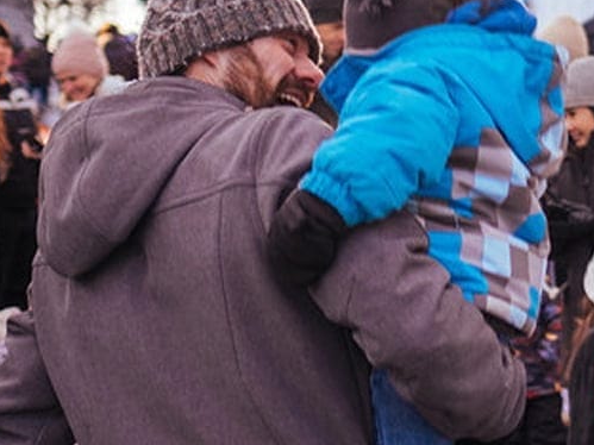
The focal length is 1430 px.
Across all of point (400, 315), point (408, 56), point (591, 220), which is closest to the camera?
point (400, 315)

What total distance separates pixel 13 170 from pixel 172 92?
18.7ft

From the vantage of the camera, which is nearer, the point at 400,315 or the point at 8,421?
the point at 400,315

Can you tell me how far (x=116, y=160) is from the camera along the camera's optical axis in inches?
81.3

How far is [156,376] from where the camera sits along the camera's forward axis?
2.09 meters

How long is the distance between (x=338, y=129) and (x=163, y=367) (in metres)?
0.42

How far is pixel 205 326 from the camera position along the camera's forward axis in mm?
2044

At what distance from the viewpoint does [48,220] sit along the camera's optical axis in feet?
7.10

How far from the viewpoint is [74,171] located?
2.15 m

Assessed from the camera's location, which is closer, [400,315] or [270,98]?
[400,315]

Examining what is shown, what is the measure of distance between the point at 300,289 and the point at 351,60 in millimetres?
596

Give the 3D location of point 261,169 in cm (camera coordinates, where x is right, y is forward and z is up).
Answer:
(-5, 203, 7)

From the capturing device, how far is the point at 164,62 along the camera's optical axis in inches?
90.0

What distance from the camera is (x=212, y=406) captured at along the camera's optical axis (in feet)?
6.73

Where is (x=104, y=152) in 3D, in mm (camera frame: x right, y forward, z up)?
(-266, 2083, 97)

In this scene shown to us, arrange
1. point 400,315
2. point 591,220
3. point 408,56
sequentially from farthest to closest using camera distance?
point 591,220 → point 408,56 → point 400,315

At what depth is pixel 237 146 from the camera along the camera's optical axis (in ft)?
6.74

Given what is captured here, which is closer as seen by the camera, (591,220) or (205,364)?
(205,364)

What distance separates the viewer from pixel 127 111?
2.14 metres

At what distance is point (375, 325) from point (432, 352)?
0.28ft

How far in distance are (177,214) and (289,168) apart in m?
0.17

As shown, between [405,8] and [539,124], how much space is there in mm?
306

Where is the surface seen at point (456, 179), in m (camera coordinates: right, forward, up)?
(0.24, 2.16, 0.07)
